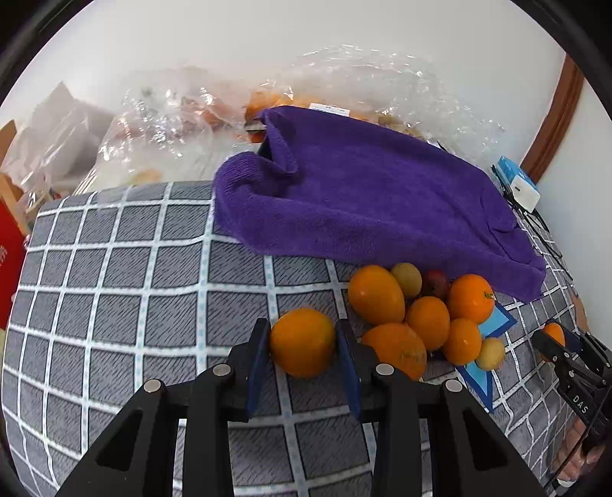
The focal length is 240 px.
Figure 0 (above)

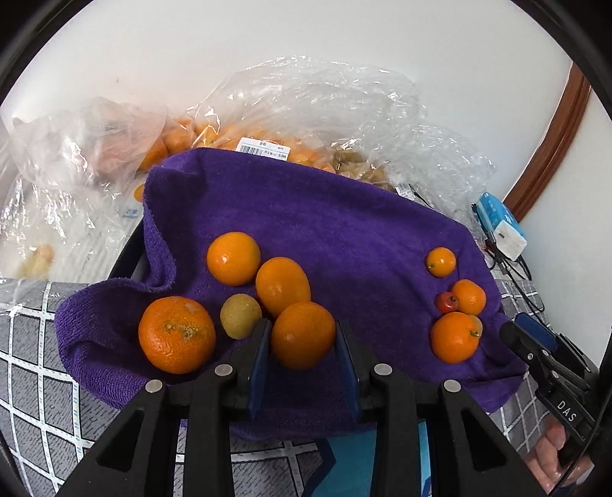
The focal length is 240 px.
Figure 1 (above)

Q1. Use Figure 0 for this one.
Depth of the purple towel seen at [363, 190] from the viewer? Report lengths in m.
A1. 0.214 m

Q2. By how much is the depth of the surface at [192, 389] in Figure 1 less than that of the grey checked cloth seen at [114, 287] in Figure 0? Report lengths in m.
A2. 0.058 m

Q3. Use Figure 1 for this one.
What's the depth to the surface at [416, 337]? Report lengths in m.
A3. 0.165 m

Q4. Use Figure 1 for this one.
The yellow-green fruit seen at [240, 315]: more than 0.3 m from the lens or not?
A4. no

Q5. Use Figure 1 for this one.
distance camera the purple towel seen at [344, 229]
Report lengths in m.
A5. 0.218 m

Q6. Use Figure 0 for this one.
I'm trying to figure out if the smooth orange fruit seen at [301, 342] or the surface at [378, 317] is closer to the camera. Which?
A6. the smooth orange fruit seen at [301, 342]

